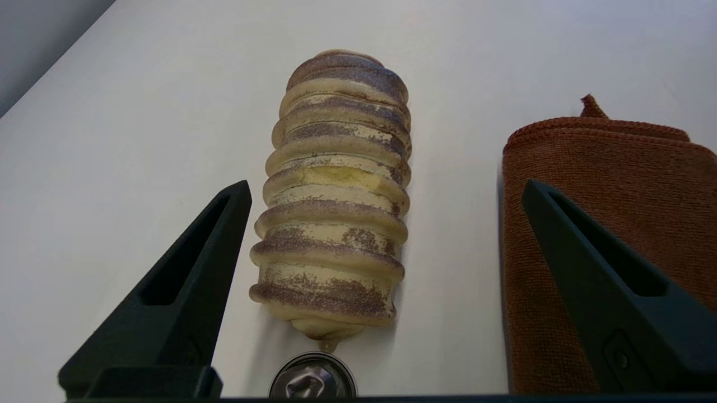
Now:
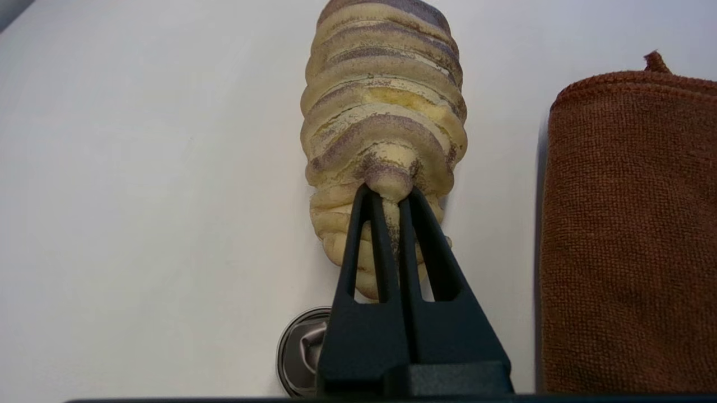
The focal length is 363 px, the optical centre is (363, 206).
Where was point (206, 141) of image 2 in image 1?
[193, 203]
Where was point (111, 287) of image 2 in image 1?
hidden
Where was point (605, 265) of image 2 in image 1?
[557, 293]
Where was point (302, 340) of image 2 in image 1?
[288, 386]
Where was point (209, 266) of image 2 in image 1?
hidden
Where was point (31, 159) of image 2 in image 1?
[28, 233]
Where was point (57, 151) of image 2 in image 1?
[53, 223]
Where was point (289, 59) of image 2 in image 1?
[267, 121]
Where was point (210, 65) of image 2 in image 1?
[194, 132]
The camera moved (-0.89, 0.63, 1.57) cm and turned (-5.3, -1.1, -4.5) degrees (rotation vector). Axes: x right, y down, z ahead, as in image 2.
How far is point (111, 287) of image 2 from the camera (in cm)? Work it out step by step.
In image 1: hidden, so can't triangulate
Depth by eye ≈ 15.5 cm
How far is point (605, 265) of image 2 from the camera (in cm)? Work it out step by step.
In image 1: (557, 293)
Lens distortion: small
Without the rotation = (557, 293) rotated by (5.3, 1.1, 4.5) degrees = (556, 274)
Parallax in x = 556 - 605 = -49 px
Pixels from centre = 556 - 363 = 193 px
Depth = (focal length · move right - pixels from centre · move ahead) / parallax = (363 · (-0.89) - 193 · 1.57) / (-49) = (-323.07 - 303.01) / (-49) = -626.08 / (-49) = 12.8 cm
